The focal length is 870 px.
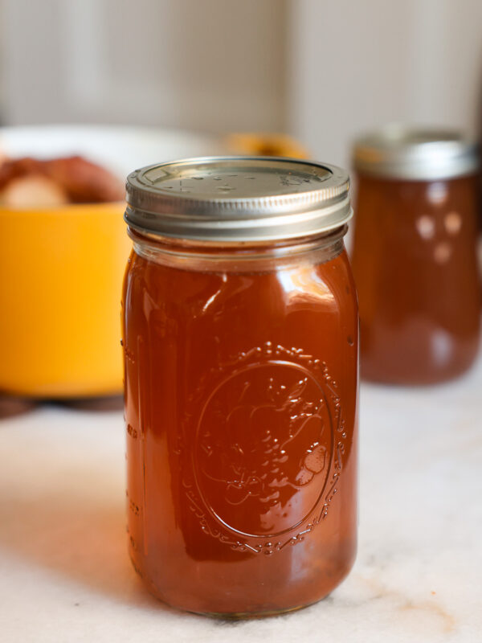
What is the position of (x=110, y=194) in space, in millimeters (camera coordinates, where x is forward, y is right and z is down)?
(873, -131, -127)

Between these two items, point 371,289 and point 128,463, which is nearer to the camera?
point 128,463

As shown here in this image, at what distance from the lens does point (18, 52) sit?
2469 millimetres

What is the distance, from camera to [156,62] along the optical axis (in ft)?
7.77

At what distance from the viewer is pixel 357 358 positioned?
1.80ft

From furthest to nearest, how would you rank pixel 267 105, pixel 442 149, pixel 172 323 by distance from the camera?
pixel 267 105
pixel 442 149
pixel 172 323

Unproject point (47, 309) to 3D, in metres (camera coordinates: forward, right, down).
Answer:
(0.78, -0.17, -0.01)

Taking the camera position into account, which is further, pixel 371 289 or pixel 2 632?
pixel 371 289

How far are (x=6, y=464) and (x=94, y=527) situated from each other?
0.13 meters

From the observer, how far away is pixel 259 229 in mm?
462

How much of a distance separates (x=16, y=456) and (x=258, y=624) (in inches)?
12.1

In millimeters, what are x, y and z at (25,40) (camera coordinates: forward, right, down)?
(2445, -606, -788)

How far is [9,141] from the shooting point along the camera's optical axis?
38.7 inches

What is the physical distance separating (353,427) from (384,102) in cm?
121

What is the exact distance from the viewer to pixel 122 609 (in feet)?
1.77

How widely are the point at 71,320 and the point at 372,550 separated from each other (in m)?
0.34

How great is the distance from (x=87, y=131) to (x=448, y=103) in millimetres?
771

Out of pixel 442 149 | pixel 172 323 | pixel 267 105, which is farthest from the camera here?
pixel 267 105

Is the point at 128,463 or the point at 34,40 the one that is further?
the point at 34,40

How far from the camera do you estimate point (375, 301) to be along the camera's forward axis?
867 millimetres

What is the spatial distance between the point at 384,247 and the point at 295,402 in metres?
0.38

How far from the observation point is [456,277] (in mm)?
857

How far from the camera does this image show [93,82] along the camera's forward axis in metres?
2.45
